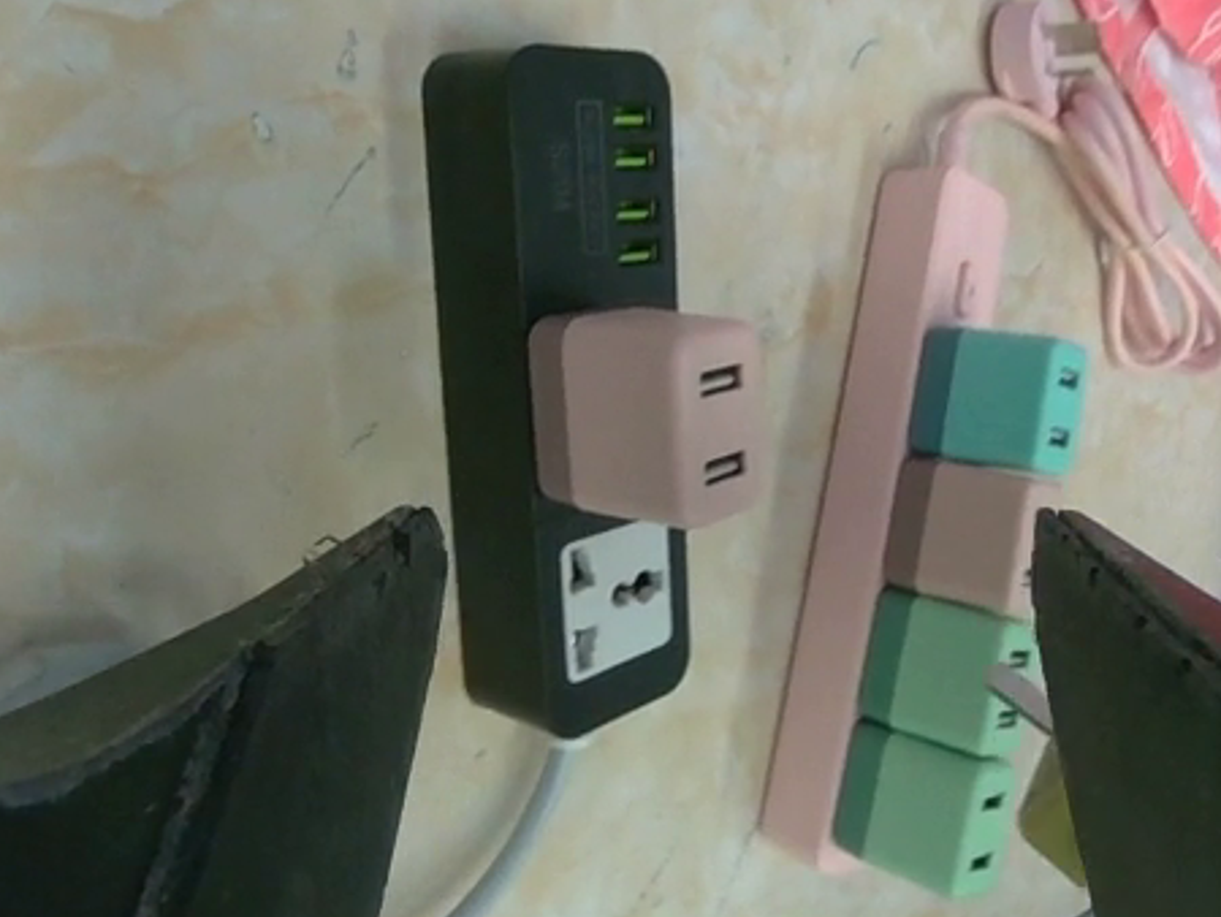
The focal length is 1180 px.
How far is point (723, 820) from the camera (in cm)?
36.7
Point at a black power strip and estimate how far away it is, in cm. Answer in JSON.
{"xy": [552, 172], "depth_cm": 25.3}
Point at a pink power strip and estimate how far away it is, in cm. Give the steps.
Pixel: (934, 240)
Edge pixels: (819, 867), (951, 168)
Apparent size = √((951 − 819)² + (867 − 168)²) = 711 px
True size ≈ 22.5 cm
Depth = focal length × true size / apparent size = 1180 × 22.5 / 711 = 37.3 cm
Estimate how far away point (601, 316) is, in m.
0.25
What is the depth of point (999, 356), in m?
0.35
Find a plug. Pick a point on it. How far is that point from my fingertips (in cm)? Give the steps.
Where the fingertips would meet: at (735, 541), depth ≈ 14.9 cm
Plug: at (647, 375), depth ≈ 22.8 cm
Ahead = object depth − fingertip depth = 22.8 − 14.9 = 7.9 cm
Right of the fingertips ≈ -1.7 cm
Down from the fingertips ≈ -2.2 cm
Straight-line distance = √(ahead² + right² + down²) = √(7.9² + (-1.7)² + (-2.2)²) = 8.4 cm
